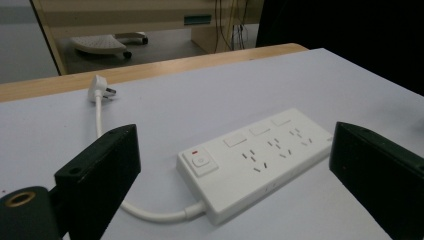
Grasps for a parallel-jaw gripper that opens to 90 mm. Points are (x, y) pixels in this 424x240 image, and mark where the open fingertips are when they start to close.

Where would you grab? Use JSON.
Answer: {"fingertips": [[89, 113], [112, 113]]}

